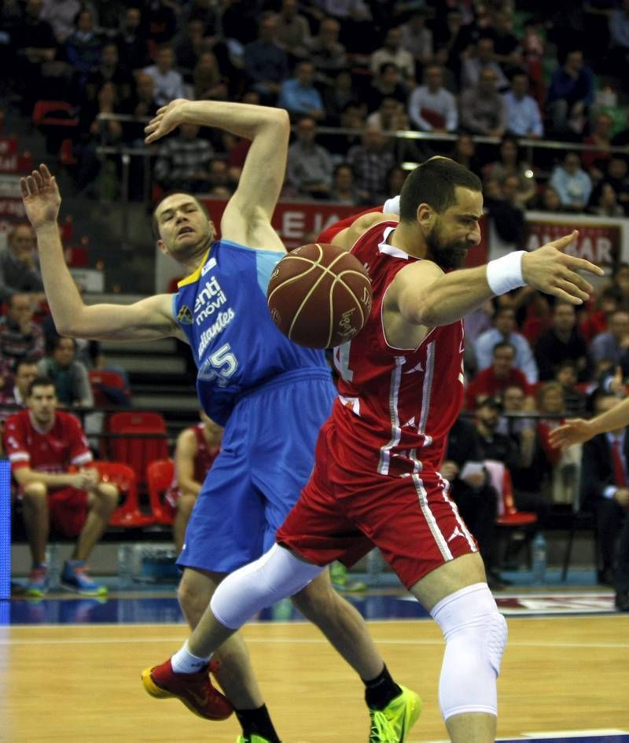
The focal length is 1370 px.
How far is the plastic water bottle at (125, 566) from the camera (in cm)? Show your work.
Edges: (124, 544), (124, 588)
Real span ≈ 33.6 cm
Span in pixels = 588 - 544 = 44 px
Depth = focal length * real span / span in pixels = 1370 * 33.6 / 44 = 1046.2 cm
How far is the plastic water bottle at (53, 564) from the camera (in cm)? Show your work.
Edges: (52, 544), (52, 590)
Real span ≈ 34.9 cm
Span in pixels = 590 - 544 = 46 px
Depth = focal length * real span / span in pixels = 1370 * 34.9 / 46 = 1039.4 cm
